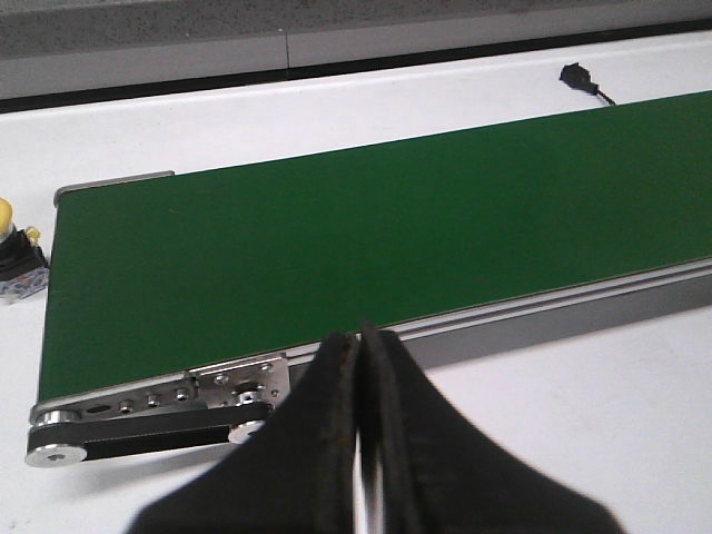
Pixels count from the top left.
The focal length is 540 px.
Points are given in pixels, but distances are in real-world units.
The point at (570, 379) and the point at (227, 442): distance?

about 226 millimetres

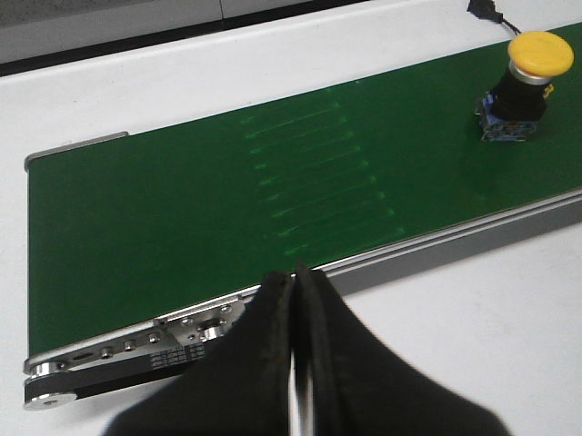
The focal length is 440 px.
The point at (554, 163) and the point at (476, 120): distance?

about 62 millimetres

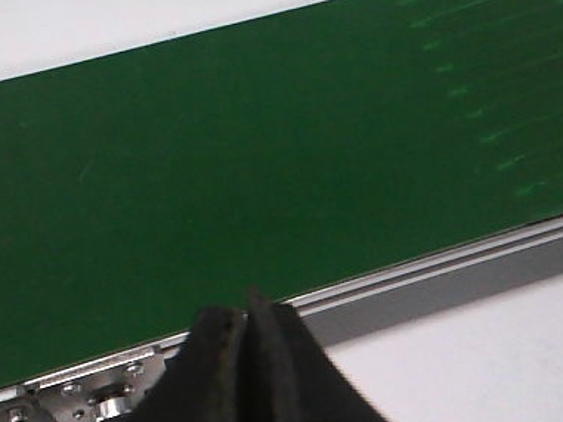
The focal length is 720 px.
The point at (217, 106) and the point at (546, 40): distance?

about 162 millimetres

